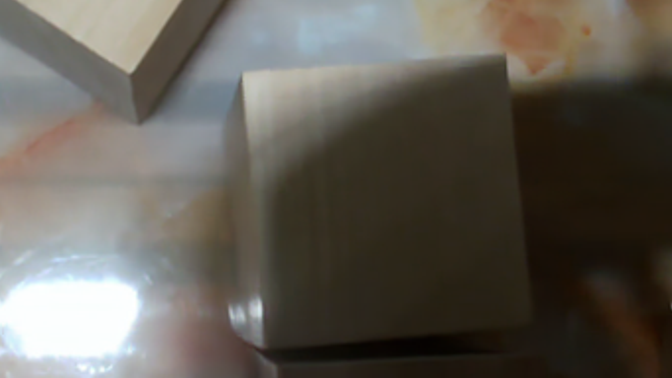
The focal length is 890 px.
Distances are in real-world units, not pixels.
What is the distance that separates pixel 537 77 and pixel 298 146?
0.102m

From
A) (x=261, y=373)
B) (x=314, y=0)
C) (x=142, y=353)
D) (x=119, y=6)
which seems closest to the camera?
(x=119, y=6)

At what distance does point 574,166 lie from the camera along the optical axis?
265mm

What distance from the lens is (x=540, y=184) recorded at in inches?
10.35

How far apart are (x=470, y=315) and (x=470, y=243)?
0.016m

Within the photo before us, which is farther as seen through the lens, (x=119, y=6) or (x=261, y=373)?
(x=261, y=373)

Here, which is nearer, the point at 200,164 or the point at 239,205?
the point at 239,205

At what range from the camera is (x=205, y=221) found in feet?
0.800

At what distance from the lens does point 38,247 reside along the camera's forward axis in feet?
0.770

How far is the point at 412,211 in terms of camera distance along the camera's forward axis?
0.195 m

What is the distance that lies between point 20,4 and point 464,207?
0.105 meters

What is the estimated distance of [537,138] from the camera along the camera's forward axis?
0.264 metres

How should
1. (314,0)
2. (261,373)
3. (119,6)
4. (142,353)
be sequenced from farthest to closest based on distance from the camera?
1. (314,0)
2. (142,353)
3. (261,373)
4. (119,6)

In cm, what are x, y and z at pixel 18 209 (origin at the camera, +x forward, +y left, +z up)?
(23.5, 8.6, -0.5)

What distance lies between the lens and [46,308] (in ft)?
0.764

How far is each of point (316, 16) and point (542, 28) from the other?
66 millimetres

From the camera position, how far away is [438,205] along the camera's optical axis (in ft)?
0.643

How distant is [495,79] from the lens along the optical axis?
0.202m

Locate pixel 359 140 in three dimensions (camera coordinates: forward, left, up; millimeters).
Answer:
(195, -5, 10)

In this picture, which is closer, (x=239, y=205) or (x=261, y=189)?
(x=261, y=189)

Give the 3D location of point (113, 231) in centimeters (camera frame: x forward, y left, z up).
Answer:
(23.9, 6.1, -1.1)

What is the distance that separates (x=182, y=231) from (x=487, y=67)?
94mm

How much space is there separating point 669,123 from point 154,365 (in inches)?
6.44
